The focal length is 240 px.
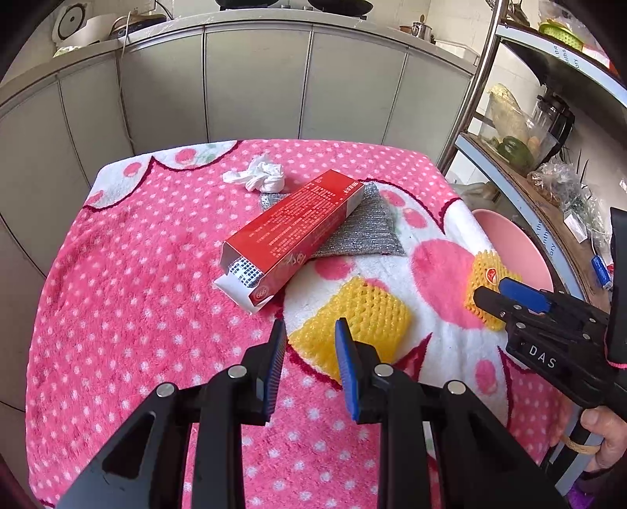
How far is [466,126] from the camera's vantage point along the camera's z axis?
1.615 feet

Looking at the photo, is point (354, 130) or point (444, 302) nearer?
point (444, 302)

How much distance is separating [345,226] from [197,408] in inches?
7.40

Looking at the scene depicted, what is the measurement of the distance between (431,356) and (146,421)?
0.181m

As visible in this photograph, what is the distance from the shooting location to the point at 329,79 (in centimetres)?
74.1

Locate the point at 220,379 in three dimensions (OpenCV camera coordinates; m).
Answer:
(-0.031, 0.039, 0.072)

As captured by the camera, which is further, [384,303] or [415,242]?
[415,242]

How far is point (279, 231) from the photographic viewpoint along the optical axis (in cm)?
17.5

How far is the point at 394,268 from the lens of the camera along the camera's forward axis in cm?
20.8

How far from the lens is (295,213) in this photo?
0.615 ft

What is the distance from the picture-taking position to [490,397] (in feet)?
0.446

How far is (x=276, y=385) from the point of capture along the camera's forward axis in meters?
0.086

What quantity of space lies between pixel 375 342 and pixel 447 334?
0.250 ft

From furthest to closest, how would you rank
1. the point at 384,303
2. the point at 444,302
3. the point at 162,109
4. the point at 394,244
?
the point at 162,109, the point at 394,244, the point at 444,302, the point at 384,303

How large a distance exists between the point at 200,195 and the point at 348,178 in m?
0.156

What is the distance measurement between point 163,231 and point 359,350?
203mm

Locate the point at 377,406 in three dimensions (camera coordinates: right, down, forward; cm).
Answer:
(2.1, 4.5, 6.7)

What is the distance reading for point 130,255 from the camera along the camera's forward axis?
0.578 ft

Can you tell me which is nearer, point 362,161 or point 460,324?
point 460,324

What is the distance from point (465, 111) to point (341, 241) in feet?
2.048

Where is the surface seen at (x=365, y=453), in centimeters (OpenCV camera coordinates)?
(3.3, 11.5, 11.4)

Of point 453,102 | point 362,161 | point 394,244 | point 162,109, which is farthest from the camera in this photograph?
point 453,102

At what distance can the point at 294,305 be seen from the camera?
0.574ft
